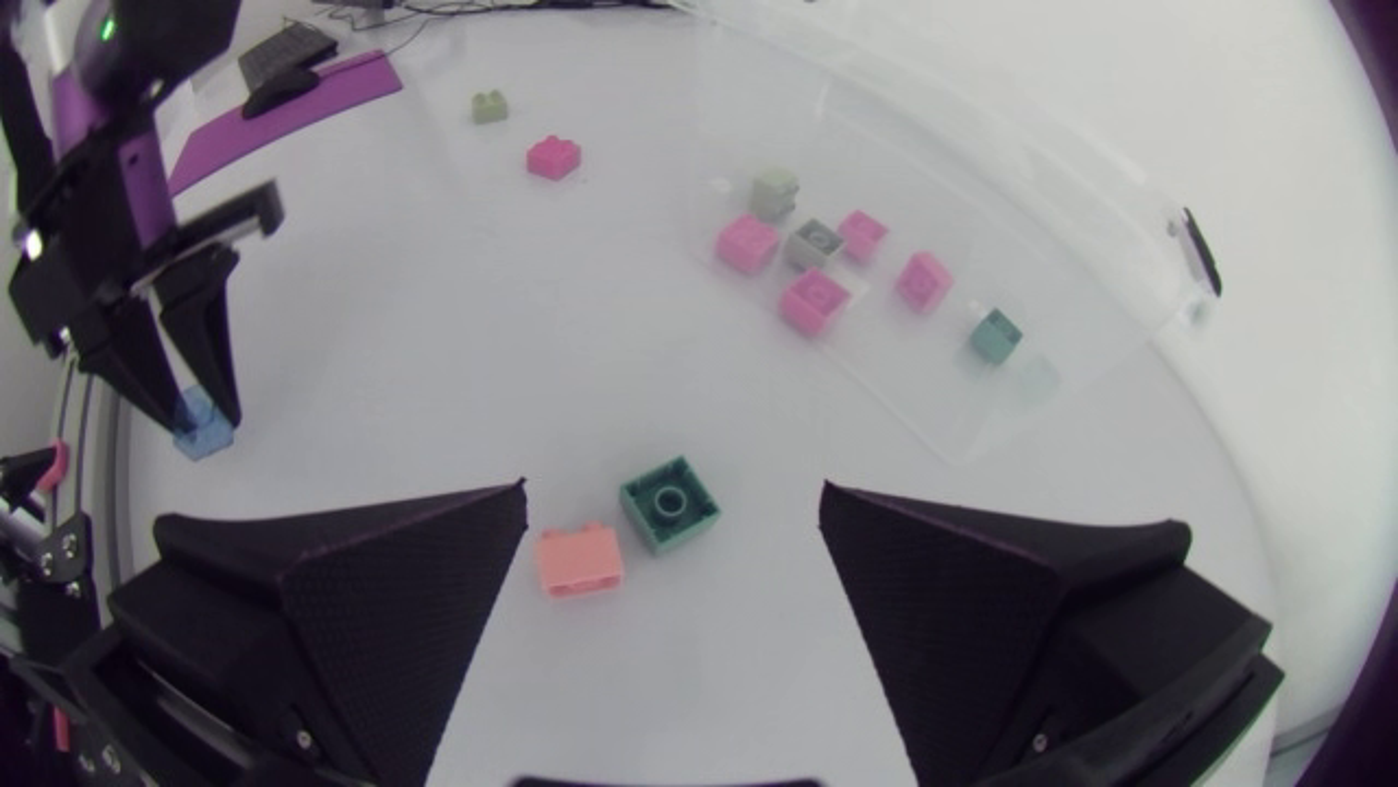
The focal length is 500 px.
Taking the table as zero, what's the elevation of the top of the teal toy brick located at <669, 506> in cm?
~2.4 centimeters
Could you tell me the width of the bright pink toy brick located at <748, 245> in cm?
~3.7 centimeters
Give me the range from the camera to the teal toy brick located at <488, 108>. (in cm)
~40.0 centimeters
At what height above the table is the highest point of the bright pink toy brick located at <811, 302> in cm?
~2.4 centimeters
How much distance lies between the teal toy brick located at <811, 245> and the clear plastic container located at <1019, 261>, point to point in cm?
~27.0 centimeters
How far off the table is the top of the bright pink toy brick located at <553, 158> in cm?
~2.1 centimeters
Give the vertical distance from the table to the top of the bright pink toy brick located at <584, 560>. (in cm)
~3.1 centimeters
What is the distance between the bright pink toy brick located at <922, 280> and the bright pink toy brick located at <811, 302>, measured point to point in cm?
~10.1 centimeters
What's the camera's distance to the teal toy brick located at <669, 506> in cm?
~20.9 centimeters
